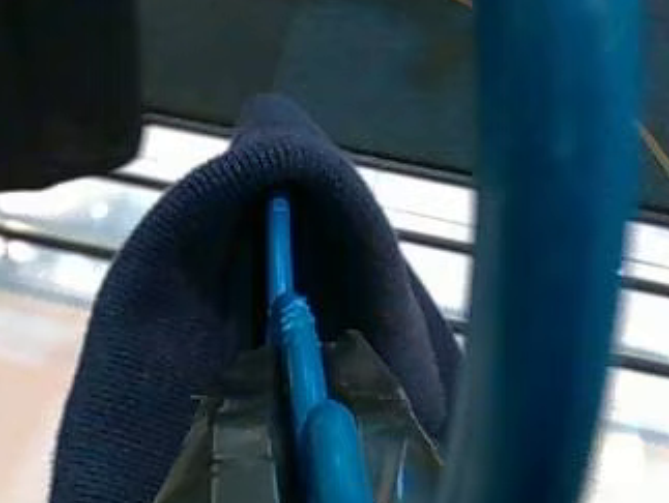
Depth estimate for the spot at pixel column 193, row 239, please.
A: 31in B: 4in C: 8in D: 16in
=> B: 4in
What's the as-the-crow-flies distance from the spot at pixel column 525, row 199 to the spot at pixel column 193, row 239?
A: 4in B: 2in
=> B: 2in
Does the spot at pixel column 525, row 199 sit beyond the 2in mark from the camera?
A: No B: Yes
=> B: Yes
Can you estimate how far the spot at pixel column 135, row 470 is from the spot at pixel column 483, row 38?
A: 3in B: 2in
=> A: 3in
Tell me how far into the scene the spot at pixel column 135, row 470 sits, measured from the camera. A rough figure will do.
=> 4in
Would you say the spot at pixel column 253, row 402 or the spot at pixel column 228, row 247 is farther from the camera?
A: the spot at pixel column 253, row 402 B: the spot at pixel column 228, row 247
=> B: the spot at pixel column 228, row 247
From where this photo was taken, how far away is the spot at pixel column 483, row 38? A rough figure will do.
=> 3in
The spot at pixel column 322, row 220 — depth?
A: 7in B: 20in C: 5in D: 12in
=> C: 5in
